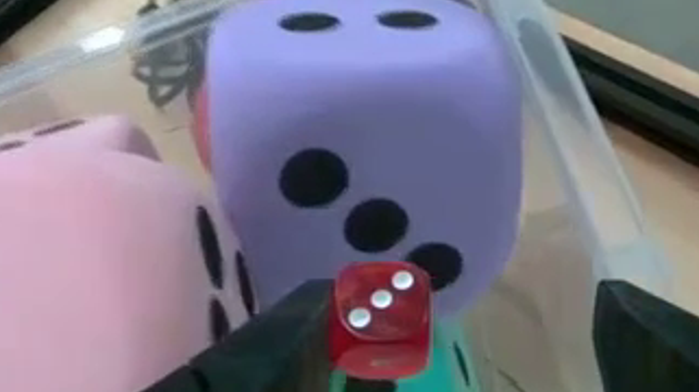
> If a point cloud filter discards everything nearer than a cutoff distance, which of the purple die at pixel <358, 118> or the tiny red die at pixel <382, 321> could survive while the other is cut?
The purple die.
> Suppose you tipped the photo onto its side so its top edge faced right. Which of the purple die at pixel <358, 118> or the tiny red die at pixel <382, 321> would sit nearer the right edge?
The purple die.
